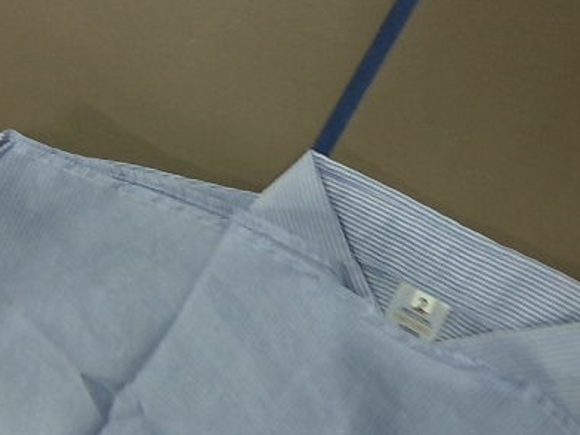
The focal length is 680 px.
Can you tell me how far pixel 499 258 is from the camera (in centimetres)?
31.3

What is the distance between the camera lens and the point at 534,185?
31.4cm

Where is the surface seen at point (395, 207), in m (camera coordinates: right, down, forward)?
(0.050, -0.005, 0.325)

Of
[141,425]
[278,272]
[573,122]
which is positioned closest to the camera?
[573,122]

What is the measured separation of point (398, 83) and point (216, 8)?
10.2 centimetres

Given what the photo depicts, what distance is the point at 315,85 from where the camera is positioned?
33.7 cm

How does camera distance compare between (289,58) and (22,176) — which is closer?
(289,58)

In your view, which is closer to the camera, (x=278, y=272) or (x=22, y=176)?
(x=278, y=272)

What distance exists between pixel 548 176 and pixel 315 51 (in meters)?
0.125

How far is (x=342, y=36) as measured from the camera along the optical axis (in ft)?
1.093

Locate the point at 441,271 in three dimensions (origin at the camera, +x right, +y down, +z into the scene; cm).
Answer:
(7.0, 2.5, 31.8)

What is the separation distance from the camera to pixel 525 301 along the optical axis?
1.019 feet

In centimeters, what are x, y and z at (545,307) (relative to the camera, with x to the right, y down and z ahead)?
(11.4, 4.0, 30.9)

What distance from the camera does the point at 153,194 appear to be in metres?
0.359

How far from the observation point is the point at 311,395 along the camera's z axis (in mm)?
336

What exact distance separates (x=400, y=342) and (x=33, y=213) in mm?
213

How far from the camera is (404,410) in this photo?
322mm

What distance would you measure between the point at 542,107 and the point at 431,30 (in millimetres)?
63

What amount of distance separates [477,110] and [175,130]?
152mm

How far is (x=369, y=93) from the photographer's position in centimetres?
33.0

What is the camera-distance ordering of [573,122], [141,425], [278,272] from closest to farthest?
[573,122], [278,272], [141,425]

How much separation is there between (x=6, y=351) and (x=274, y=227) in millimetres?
176
